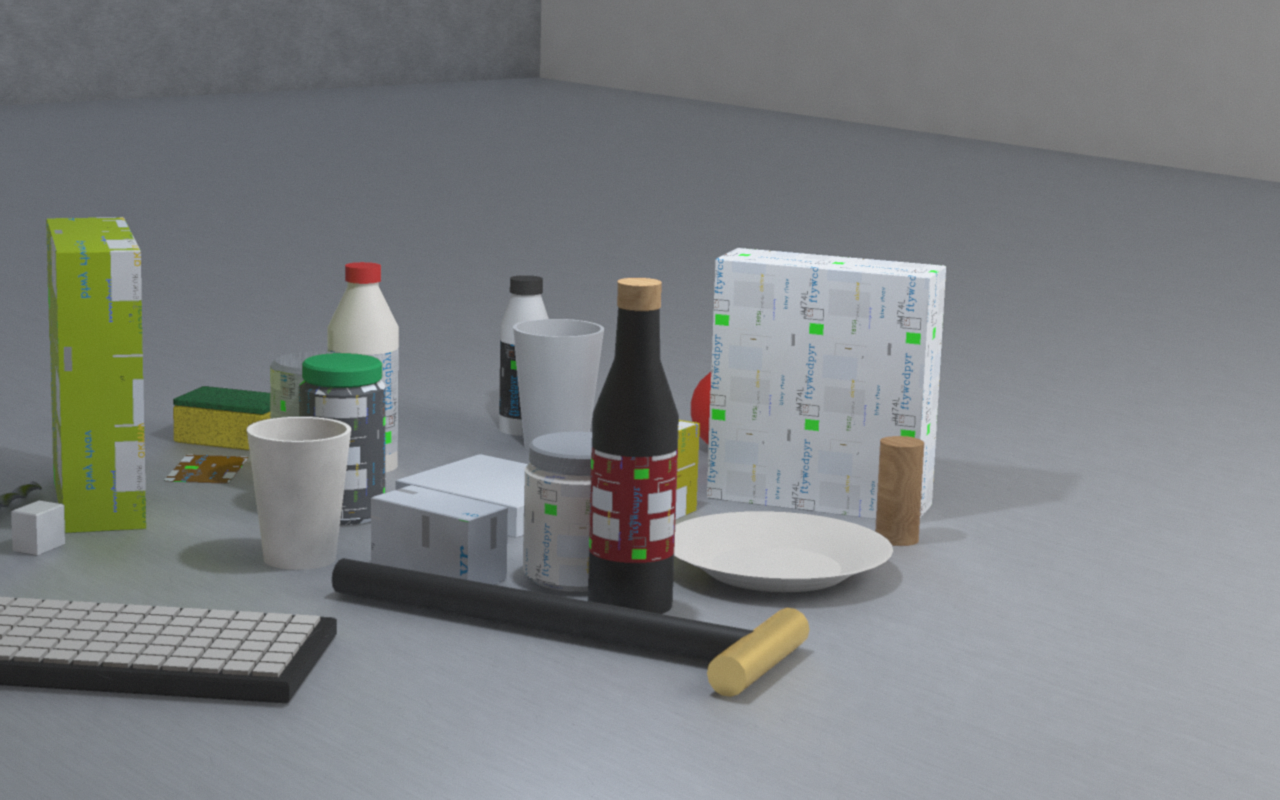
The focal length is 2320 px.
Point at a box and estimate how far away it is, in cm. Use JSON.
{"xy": [440, 534], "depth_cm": 165.3}
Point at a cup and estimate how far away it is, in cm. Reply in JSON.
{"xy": [299, 488], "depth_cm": 167.2}
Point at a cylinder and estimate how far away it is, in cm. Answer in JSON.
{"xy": [899, 489], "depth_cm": 178.6}
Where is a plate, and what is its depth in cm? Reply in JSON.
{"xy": [779, 549], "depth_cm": 176.4}
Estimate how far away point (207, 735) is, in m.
1.375
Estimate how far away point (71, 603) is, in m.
1.551
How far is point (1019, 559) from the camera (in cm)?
177.1
